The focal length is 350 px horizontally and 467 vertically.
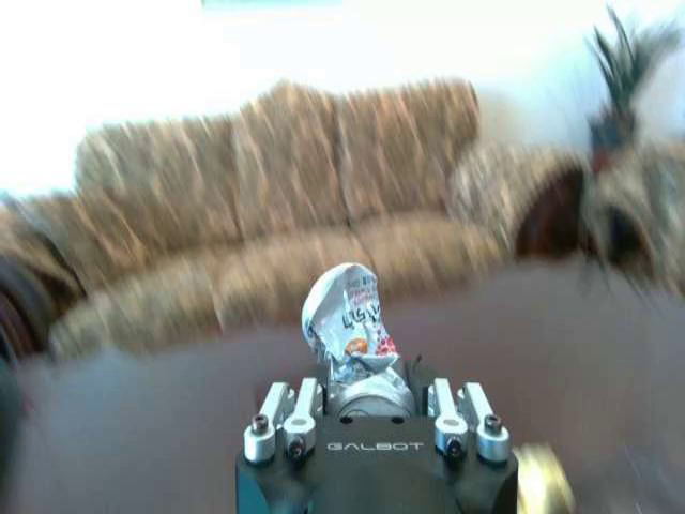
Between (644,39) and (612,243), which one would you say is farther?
(644,39)

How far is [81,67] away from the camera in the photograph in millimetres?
1857

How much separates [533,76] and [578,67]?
1.036 feet

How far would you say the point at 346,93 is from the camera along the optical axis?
181.8 centimetres

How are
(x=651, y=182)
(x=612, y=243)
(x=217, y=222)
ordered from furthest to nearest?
(x=217, y=222)
(x=612, y=243)
(x=651, y=182)

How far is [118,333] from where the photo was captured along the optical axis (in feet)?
3.79

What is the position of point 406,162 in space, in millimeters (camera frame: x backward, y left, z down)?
(-1807, -319, -388)

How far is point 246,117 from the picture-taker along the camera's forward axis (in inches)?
69.36

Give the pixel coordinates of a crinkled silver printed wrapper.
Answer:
(348, 326)

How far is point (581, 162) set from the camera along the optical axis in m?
1.25

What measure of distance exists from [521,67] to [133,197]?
2292 mm

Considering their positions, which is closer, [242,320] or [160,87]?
[242,320]

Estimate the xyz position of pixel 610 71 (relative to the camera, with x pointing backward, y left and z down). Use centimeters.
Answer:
(-203.4, -156.8, -84.2)

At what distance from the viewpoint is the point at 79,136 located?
1652 mm

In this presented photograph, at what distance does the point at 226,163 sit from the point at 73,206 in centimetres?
64.8

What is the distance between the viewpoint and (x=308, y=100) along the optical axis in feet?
5.88

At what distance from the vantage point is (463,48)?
6.904ft

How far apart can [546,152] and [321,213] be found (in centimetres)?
101.1
